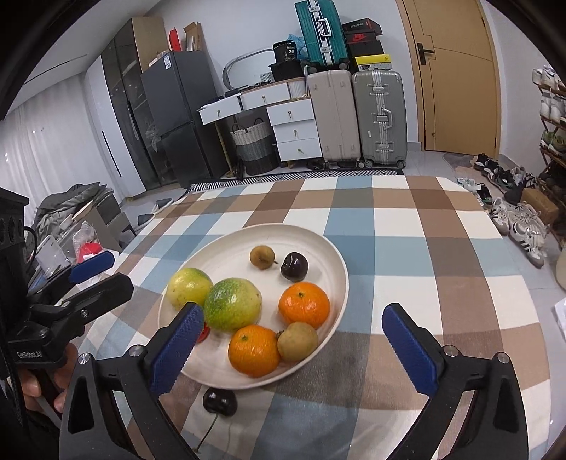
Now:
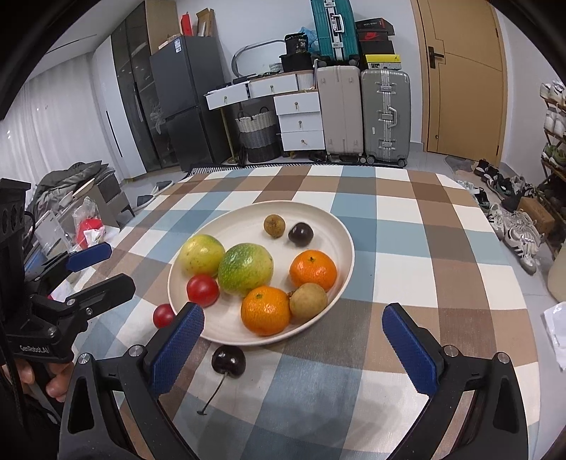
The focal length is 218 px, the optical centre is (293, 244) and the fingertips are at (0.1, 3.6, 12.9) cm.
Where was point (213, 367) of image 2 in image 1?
[205, 407]
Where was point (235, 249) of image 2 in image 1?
[219, 286]
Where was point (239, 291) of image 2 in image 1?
[226, 330]
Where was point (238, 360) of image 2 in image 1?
[229, 401]
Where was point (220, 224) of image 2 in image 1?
[207, 254]
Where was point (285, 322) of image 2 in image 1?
[274, 364]
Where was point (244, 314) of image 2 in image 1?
[231, 355]
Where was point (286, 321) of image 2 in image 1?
[275, 363]
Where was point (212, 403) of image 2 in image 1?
[207, 440]
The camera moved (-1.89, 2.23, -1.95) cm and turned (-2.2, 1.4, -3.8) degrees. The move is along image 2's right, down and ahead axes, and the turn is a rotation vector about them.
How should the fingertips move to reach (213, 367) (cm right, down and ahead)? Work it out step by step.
Same point in image 1: (205, 407)
Lens distortion: too large to triangulate
Depth by eye ≈ 16.0 cm
Right of the camera ≈ -7.0 cm
Down from the camera ≈ 10.8 cm
From the fingertips = (right, down, depth) - fingertips = (-7.0, 10.8, 16.0) - (0.1, 3.6, 12.9) = (-7.1, 7.2, 3.1) cm
Between the fingers? no
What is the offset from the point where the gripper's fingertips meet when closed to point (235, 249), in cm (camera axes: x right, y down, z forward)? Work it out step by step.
Same point in image 1: (219, 286)
Lens distortion: too large to triangulate
Depth by eye ≈ 21.2 cm
Right of the camera ≈ -5.8 cm
Down from the camera ≈ 0.5 cm
From the fingertips = (right, down, depth) - fingertips = (-5.8, 0.5, 21.2) - (0.1, 3.6, 12.9) = (-5.9, -3.1, 8.3) cm
Between the fingers? no
